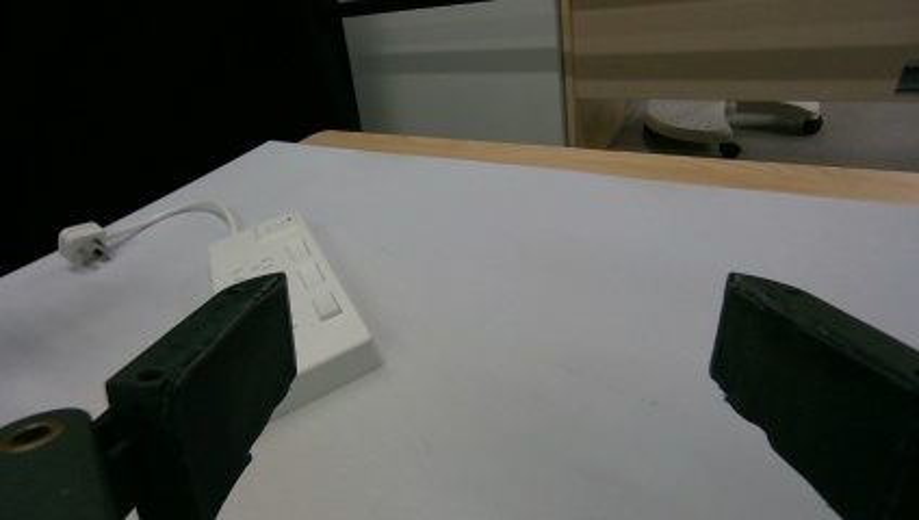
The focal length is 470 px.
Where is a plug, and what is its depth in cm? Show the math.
Location: (81, 248)
Edge pixels: (83, 224), (83, 263)
Apparent size = 263 − 224 = 39 px
True size ≈ 3.9 cm
Depth = focal length × true size ÷ apparent size = 470 × 3.9 ÷ 39 = 47.0 cm
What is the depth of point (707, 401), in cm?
23.3
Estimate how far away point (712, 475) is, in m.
0.204
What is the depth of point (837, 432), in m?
0.068
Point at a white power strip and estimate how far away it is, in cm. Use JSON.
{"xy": [276, 248], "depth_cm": 38.9}
